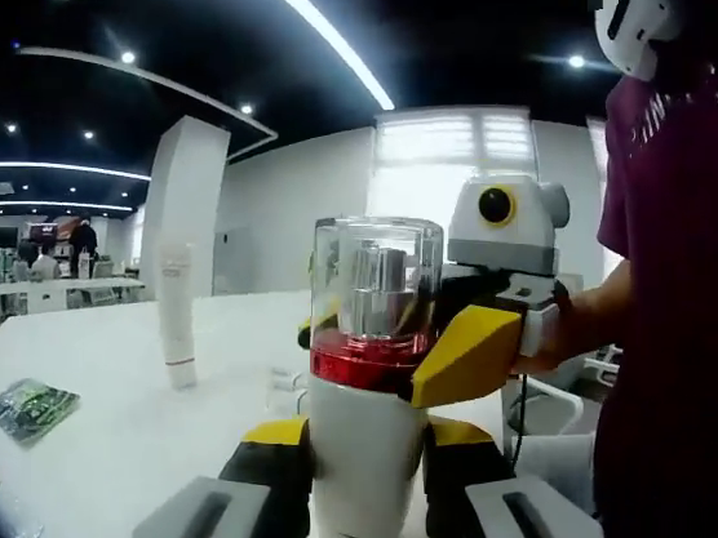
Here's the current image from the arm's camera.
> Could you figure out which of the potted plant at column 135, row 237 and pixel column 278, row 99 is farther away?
I can't tell, because I don't see any potted plant.
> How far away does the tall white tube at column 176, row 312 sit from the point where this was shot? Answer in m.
Looks like 0.262 m.
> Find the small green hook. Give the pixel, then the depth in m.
I can't answer that: there isn't a small green hook in the photo.
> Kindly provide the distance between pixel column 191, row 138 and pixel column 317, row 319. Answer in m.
Just about 3.204 m.
